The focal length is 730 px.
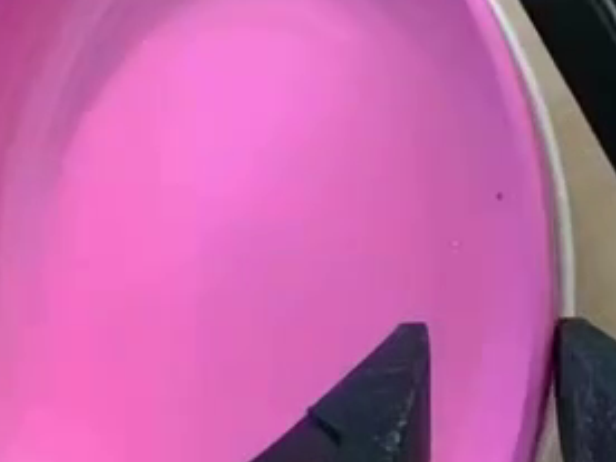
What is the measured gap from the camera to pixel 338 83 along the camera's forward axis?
0.168 meters

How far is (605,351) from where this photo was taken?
8.8 centimetres

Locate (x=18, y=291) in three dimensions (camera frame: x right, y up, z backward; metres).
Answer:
(-0.086, -0.018, -0.235)

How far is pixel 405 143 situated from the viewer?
155 millimetres

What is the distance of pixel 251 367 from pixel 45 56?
4.30 inches

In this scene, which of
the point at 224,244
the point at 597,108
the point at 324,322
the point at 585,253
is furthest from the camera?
the point at 224,244

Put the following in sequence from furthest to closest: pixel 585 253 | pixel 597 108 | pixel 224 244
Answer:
pixel 224 244 > pixel 585 253 > pixel 597 108

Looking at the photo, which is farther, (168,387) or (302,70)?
(168,387)

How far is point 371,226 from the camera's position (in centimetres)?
16.4

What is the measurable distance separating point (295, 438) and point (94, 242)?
0.163m

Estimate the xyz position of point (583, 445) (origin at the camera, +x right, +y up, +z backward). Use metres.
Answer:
(0.034, -0.026, -0.084)

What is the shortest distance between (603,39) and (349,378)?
2.91 inches

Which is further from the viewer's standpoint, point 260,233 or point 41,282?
point 41,282

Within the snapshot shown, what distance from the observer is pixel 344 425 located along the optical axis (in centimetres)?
7.2

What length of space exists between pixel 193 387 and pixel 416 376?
0.126m

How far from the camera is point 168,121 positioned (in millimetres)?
205

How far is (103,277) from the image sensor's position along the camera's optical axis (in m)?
0.220

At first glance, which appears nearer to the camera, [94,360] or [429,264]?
[429,264]

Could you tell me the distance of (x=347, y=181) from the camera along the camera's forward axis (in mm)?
169

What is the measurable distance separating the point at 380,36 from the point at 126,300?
0.352 feet

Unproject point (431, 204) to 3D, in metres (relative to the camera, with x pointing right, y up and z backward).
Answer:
(0.026, 0.006, -0.150)

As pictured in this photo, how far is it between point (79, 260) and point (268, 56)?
0.088 metres

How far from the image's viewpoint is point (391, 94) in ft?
0.513
